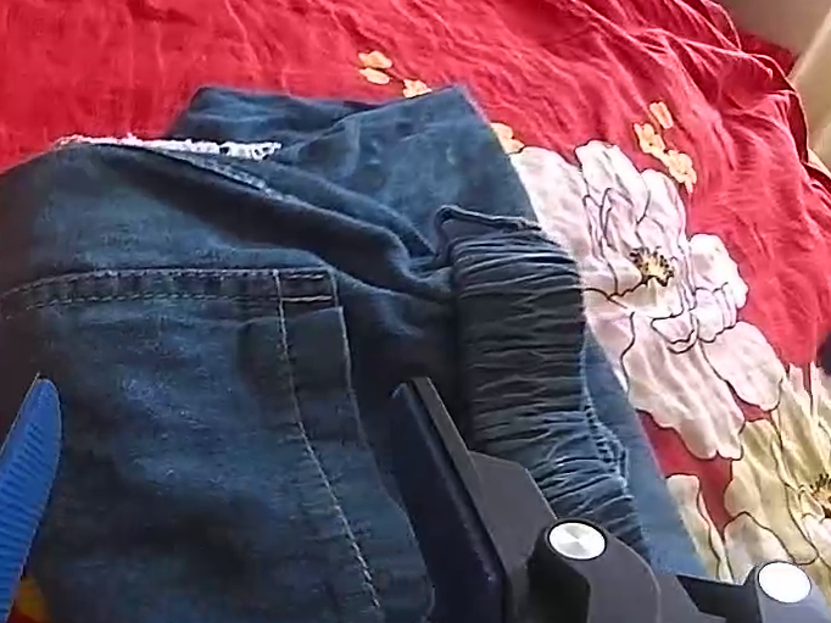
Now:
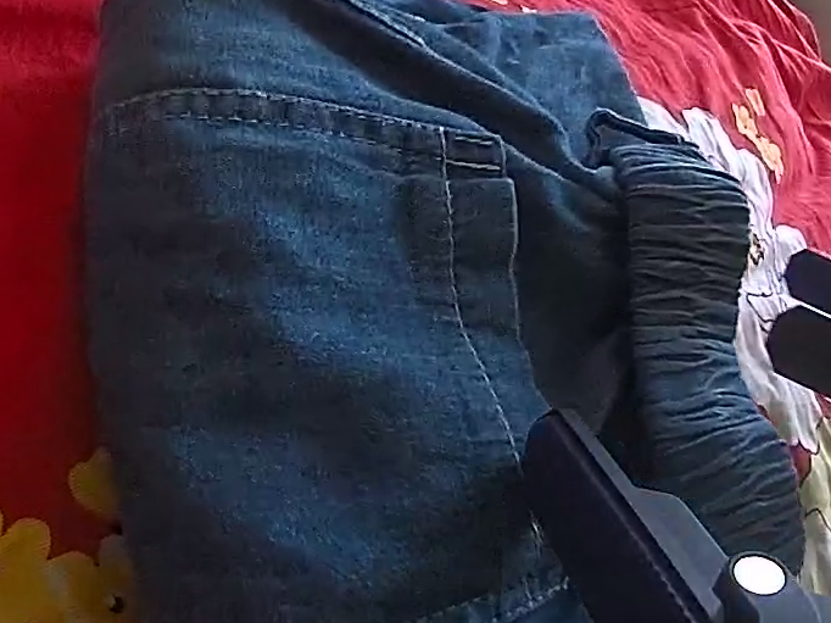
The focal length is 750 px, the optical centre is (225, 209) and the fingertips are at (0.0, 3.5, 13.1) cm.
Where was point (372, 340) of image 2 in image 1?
[221, 470]
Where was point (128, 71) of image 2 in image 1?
[7, 265]
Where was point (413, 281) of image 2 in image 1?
[258, 411]
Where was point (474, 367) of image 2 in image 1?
[316, 477]
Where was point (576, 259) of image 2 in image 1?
[415, 362]
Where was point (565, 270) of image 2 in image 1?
[405, 373]
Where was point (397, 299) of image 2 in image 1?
[245, 430]
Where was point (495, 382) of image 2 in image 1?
[337, 485]
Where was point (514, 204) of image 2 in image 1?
[344, 330]
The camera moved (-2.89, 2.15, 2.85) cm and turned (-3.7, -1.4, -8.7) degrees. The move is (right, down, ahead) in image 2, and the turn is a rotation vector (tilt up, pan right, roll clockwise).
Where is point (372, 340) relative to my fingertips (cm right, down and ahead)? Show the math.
Same point in image 1: (221, 470)
Lens distortion: small
Corrected for the turn = (221, 470) rotated by (3.7, 1.4, 8.7) degrees = (204, 415)
Disparity in x = 204 - 372 = -168 px
Pixels from centre = 204 - 225 = -21 px
Depth = (focal length * move right - pixels from centre * move ahead) / disparity = (750 * (-2.89) - (-21) * 2.85) / (-168) = (-2167.5 - (-59.85)) / (-168) = -2107.65 / (-168) = 12.5 cm
Right of the camera = (x - centre x) * depth / focal length = (372 - 225) * 12.5 / 750 = 2.5 cm
Down from the camera = (y - centre y) * depth / focal length = (340 - 209) * 12.5 / 750 = 2.2 cm
Offset = (right, down, depth) - fingertips = (2.5, 2.2, 12.5) - (0.0, 3.5, 13.1) = (2.5, -1.3, -0.6) cm
Would the fingertips close on that exact spot? maybe
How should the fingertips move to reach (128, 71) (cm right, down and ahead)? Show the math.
Same point in image 1: (7, 265)
Lens distortion: small
Corrected for the turn = (7, 265) rotated by (3.7, 1.4, 8.7) degrees = (25, 184)
Disparity in y = 184 - 71 = 113 px
Pixels from centre = 184 - 209 = -25 px
Depth = (focal length * move down - pixels from centre * move ahead) / disparity = (750 * 2.15 - (-25) * 2.85) / 113 = (1612.5 - (-71.25)) / 113 = 1683.75 / 113 = 14.9 cm
Right of the camera = (x - centre x) * depth / focal length = (128 - 225) * 14.9 / 750 = -1.9 cm
Down from the camera = (y - centre y) * depth / focal length = (71 - 209) * 14.9 / 750 = -2.7 cm
Offset = (right, down, depth) - fingertips = (-1.9, -2.7, 14.9) - (0.0, 3.5, 13.1) = (-1.9, -6.2, 1.8) cm
Would the fingertips close on that exact spot? no
